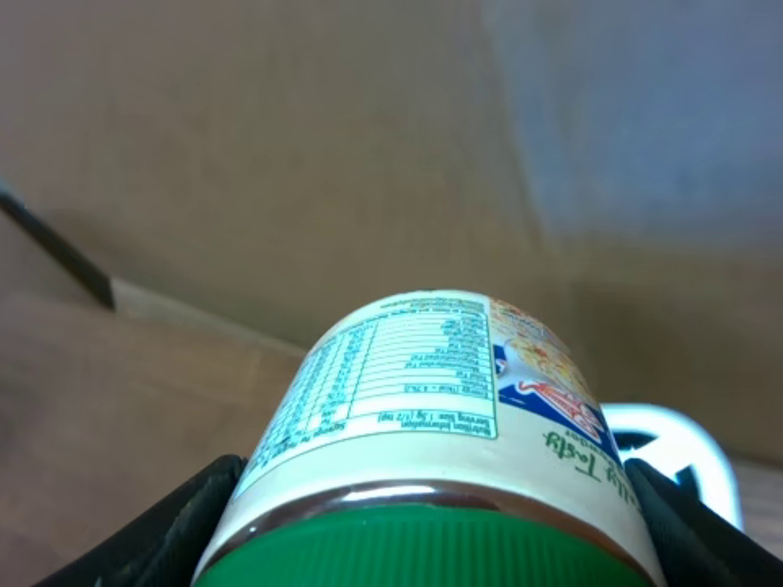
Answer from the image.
> my fingertips and the green-lidded jar at (433, 480), less than 6 centimeters apart?
a) Yes b) No
a
